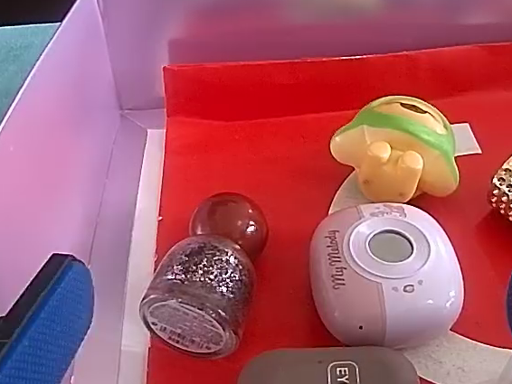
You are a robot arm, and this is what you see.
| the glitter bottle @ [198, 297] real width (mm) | 27 |
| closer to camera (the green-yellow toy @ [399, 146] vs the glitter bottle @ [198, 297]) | glitter bottle |
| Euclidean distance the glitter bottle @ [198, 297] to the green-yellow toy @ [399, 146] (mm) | 84 |
